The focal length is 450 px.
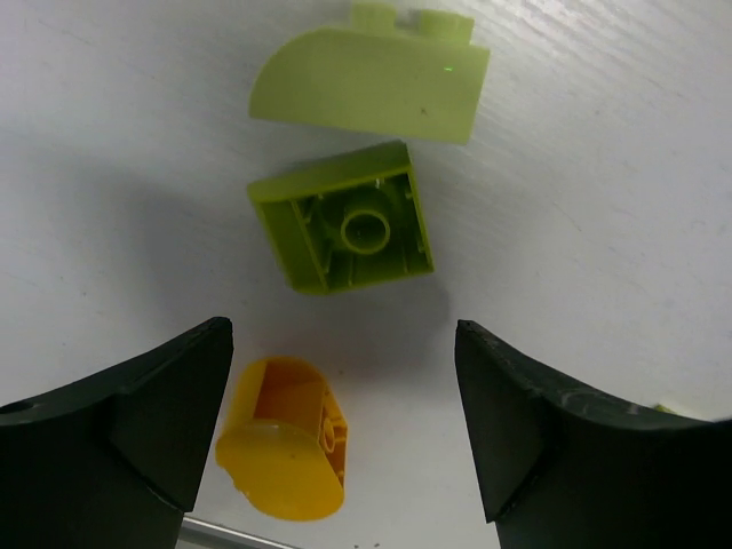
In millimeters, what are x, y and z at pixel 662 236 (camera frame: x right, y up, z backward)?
(97, 14, -141)

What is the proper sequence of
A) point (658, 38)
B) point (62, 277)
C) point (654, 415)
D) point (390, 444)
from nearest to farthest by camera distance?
point (654, 415) < point (658, 38) < point (62, 277) < point (390, 444)

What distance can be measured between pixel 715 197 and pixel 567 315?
0.06 metres

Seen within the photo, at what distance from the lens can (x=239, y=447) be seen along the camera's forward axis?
0.16m

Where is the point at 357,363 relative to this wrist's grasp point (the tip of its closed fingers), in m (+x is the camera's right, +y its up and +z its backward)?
(0.005, -0.016, -0.025)

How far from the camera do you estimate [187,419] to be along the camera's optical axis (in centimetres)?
11.2

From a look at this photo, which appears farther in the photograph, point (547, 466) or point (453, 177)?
point (453, 177)

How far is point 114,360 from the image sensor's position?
0.585 feet

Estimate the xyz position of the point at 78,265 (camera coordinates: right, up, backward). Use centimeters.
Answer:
(-9.6, 0.4, -15.4)

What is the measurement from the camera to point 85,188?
0.452 feet

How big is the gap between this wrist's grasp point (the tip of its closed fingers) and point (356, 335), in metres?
0.02

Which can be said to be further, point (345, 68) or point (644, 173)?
point (644, 173)

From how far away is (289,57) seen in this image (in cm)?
8.7

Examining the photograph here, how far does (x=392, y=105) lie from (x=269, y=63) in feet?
0.09

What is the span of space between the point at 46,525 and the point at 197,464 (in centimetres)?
5.5

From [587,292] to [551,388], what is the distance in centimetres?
8.0

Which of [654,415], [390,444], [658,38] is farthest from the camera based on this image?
[390,444]

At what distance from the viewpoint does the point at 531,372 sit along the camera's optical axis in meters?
0.10

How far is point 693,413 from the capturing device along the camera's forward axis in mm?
185

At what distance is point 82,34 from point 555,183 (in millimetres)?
135

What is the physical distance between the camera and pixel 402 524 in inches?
9.38

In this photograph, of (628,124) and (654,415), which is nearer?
(654,415)

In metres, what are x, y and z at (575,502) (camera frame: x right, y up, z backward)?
(0.033, -0.034, -0.067)

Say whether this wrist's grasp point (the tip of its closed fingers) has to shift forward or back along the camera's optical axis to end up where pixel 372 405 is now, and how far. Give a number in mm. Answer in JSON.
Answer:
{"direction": "forward", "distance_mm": 38}

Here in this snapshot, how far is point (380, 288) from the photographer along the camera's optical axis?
6.12 inches

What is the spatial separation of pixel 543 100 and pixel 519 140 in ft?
0.04

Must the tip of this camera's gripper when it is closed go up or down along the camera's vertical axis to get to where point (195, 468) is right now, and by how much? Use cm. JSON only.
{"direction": "down", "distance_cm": 3.3}
